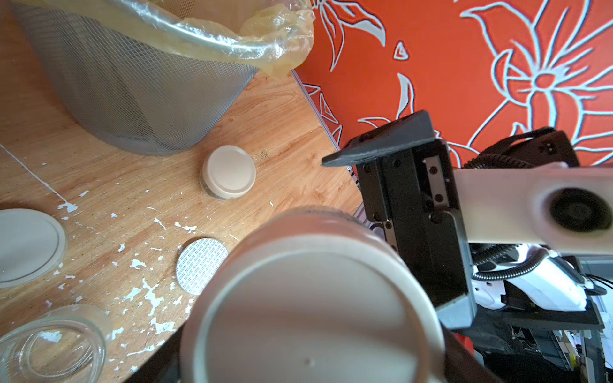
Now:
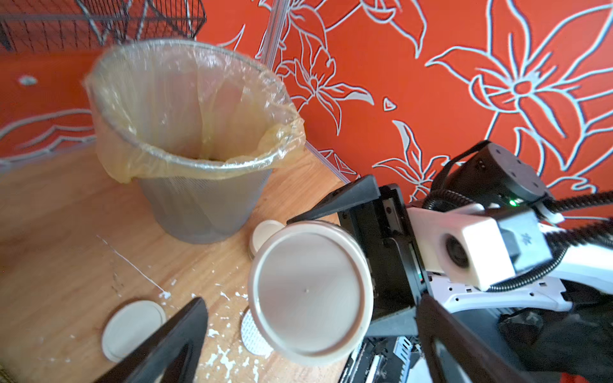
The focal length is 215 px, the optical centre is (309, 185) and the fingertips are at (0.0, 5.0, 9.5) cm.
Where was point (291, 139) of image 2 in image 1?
[295, 35]
